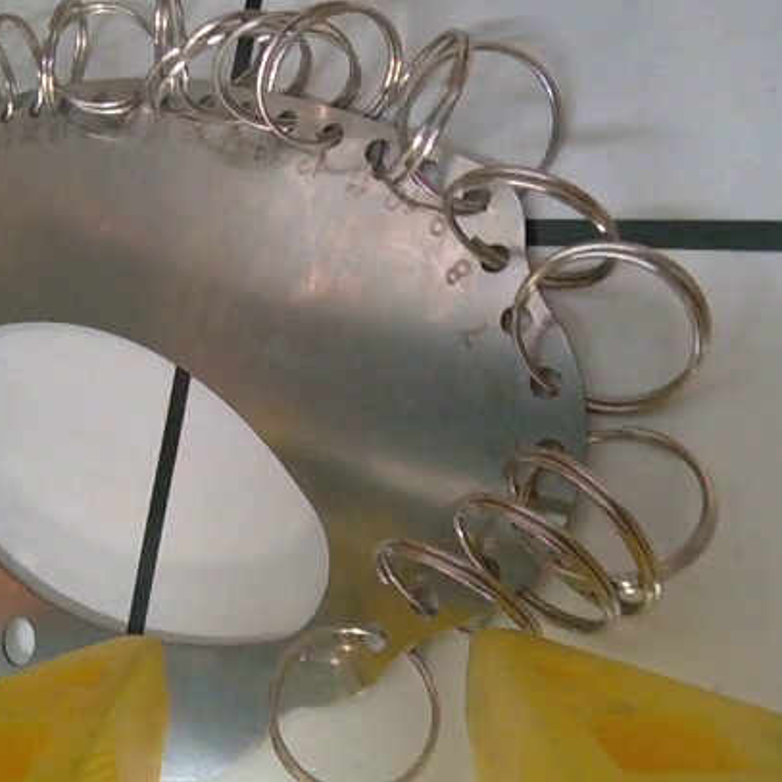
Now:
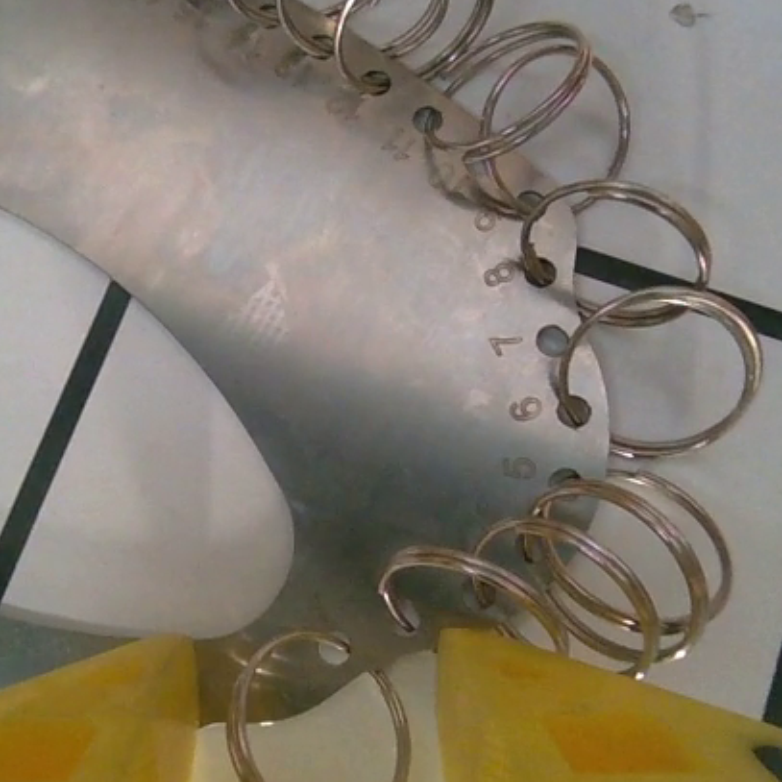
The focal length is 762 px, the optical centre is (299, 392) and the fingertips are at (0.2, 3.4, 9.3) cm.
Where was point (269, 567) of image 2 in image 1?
[314, 572]
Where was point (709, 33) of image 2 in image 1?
out of view
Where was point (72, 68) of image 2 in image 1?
[126, 205]
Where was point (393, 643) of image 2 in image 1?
[420, 626]
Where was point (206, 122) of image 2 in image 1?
[216, 214]
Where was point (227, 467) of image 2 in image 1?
[271, 493]
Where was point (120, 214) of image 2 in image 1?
[171, 309]
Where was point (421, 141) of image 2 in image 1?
[374, 172]
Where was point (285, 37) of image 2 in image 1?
[261, 123]
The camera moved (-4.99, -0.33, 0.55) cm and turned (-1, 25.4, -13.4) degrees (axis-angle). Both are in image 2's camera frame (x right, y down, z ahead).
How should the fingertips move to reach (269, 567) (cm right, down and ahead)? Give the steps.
Match in image 1: (314, 572)
Lens distortion: small
Without the rotation = (314, 572) rotated by (1, -25.4, 13.4) degrees = (-88, 533)
Disparity in x = -88 − 269 = -357 px
Pixels from centre = -88 − 299 = -387 px
Depth = (focal length × move right − pixels from centre × move ahead) ÷ disparity = (762 × (-4.99) − (-387) × 0.55) ÷ (-357) = (-3802.38 − (-212.85)) ÷ (-357) = -3589.53 ÷ (-357) = 10.1 cm
Right of the camera = (x − centre x) × depth ÷ focal length = (269 − 299) × 10.1 ÷ 762 = -0.4 cm
Down from the camera = (y − centre y) × depth ÷ focal length = (567 − 392) × 10.1 ÷ 762 = 2.3 cm
From the fingertips = (right, down, depth) − fingertips = (-0.4, 2.3, 10.1) − (0.2, 3.4, 9.3) = (-0.6, -1.1, 0.8) cm
Would closing now pinch that exact spot? maybe
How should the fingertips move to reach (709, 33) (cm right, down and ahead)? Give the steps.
Match in image 1: out of view, so can't triangulate
Depth ≈ 11.0 cm
Right of the camera = (x − centre x) × depth ÷ focal length = (709 − 299) × 11.0 ÷ 762 = 5.9 cm
Down from the camera = (y − centre y) × depth ÷ focal length = (33 − 392) × 11.0 ÷ 762 = -5.2 cm
From the fingertips = (right, down, depth) − fingertips = (5.9, -5.2, 11.0) − (0.2, 3.4, 9.3) = (5.7, -8.6, 1.7) cm
Would closing now pinch that exact spot? no
